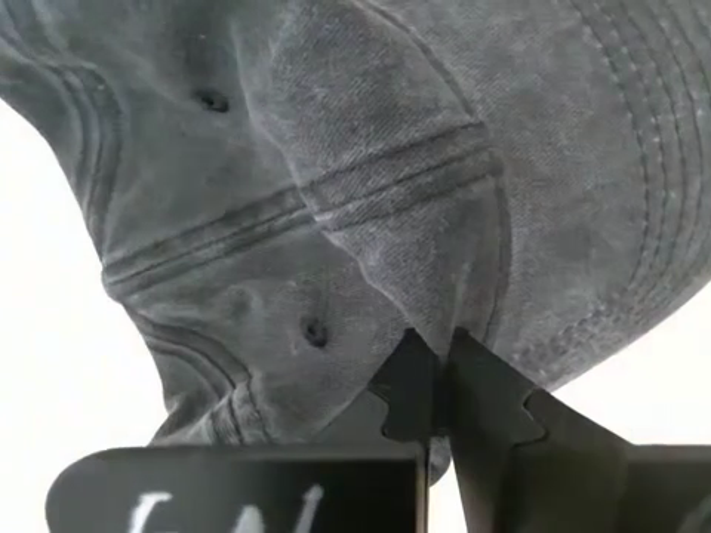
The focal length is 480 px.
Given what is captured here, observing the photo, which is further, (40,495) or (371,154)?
(40,495)

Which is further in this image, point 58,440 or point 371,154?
point 58,440

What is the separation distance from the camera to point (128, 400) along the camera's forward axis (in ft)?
0.78

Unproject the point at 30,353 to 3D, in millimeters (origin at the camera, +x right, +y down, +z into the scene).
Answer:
(-161, 43, 251)

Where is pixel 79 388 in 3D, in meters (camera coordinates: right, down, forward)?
(-0.135, 0.060, 0.244)

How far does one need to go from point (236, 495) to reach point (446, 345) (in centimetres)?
6.5

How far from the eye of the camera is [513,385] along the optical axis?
7.3cm

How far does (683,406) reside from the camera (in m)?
0.17

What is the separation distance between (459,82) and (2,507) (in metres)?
0.32

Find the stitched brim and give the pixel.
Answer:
(658, 148)

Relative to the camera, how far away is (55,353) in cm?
24.6

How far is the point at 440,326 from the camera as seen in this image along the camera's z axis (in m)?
0.10

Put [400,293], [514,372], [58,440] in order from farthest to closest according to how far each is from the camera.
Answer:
[58,440]
[400,293]
[514,372]

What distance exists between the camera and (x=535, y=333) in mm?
116

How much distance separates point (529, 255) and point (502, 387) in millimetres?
44

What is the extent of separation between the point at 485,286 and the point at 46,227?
0.22m

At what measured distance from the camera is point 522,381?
0.246 ft

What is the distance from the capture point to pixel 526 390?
0.07m
